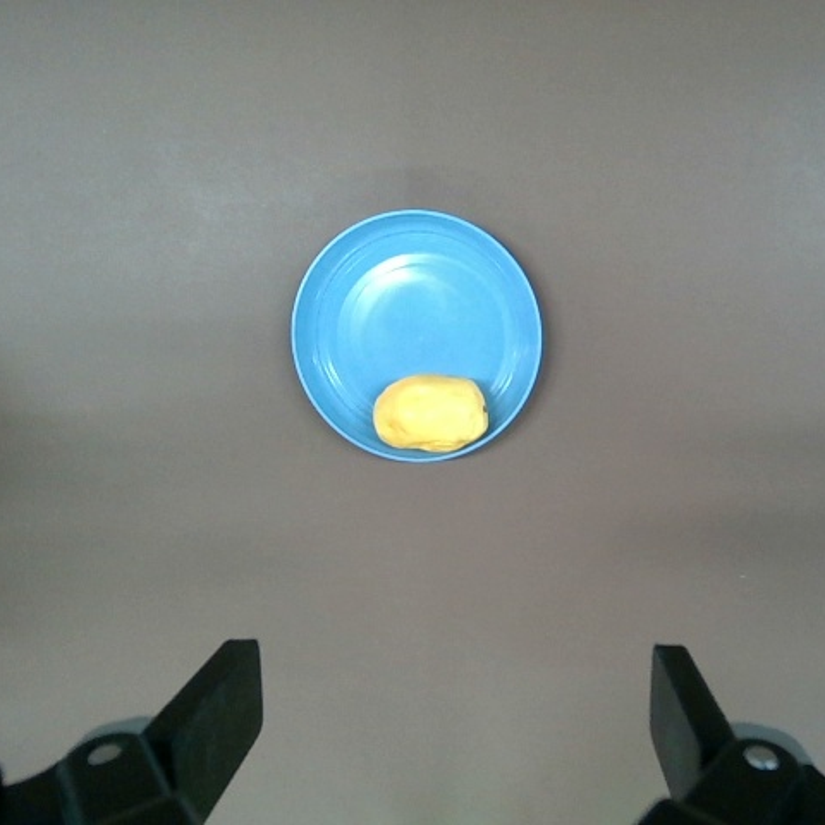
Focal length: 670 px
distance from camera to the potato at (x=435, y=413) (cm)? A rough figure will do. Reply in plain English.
The estimated depth of the potato at (x=435, y=413) from the camera is 52 centimetres.

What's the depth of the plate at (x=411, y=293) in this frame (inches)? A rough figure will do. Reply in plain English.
The estimated depth of the plate at (x=411, y=293) from the camera is 21 inches.

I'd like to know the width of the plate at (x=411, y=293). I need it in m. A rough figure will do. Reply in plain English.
In reality, the plate at (x=411, y=293) is 0.20 metres wide.

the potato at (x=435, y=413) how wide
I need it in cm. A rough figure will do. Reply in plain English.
Width-wise, the potato at (x=435, y=413) comes in at 6 centimetres.

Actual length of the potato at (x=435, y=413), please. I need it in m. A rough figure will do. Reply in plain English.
Lengthwise, the potato at (x=435, y=413) comes in at around 0.09 metres.

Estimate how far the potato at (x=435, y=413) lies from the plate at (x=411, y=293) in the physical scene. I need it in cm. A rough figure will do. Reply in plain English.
Going straight from the plate at (x=411, y=293) to the potato at (x=435, y=413) covers 11 centimetres.

